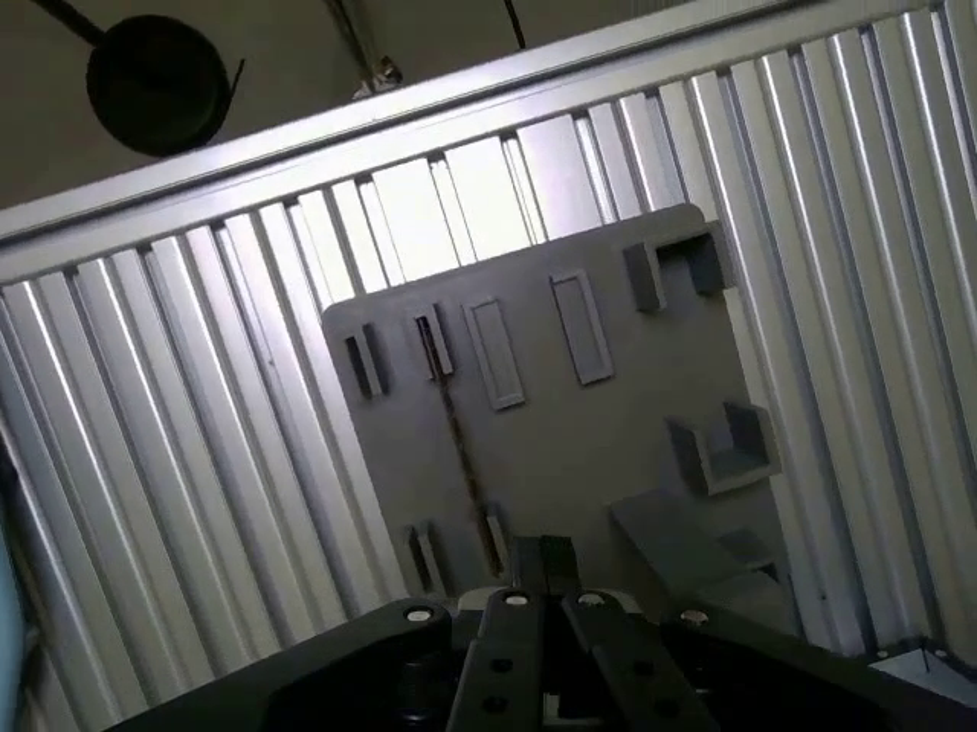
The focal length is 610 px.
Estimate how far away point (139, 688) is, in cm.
32.9
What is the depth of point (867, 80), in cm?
31.8
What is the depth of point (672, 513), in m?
0.286
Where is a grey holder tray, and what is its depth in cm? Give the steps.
Location: (585, 346)
Edge pixels: (373, 481), (746, 388)
Apparent size = √((746 - 373)² + (481 - 388)²) = 384 px
Real size ≈ 20.5 cm
Depth = focal length · real size / apparent size = 610 · 20.5 / 384 = 32.6 cm
